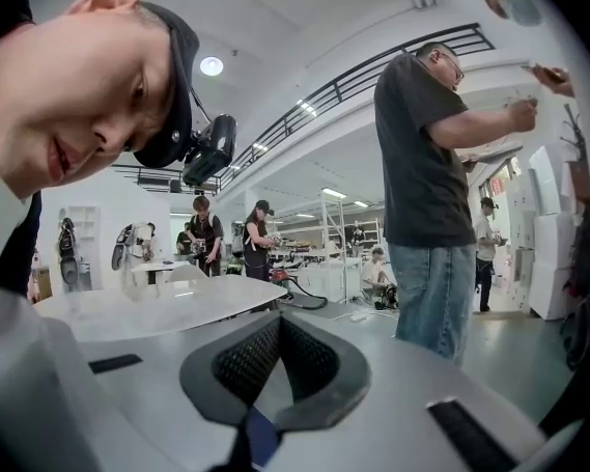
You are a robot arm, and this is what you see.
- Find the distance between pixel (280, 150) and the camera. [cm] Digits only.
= 264.3
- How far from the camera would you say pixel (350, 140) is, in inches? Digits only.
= 79.1
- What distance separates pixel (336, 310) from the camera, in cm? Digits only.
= 186.5
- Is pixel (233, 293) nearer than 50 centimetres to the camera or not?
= No.
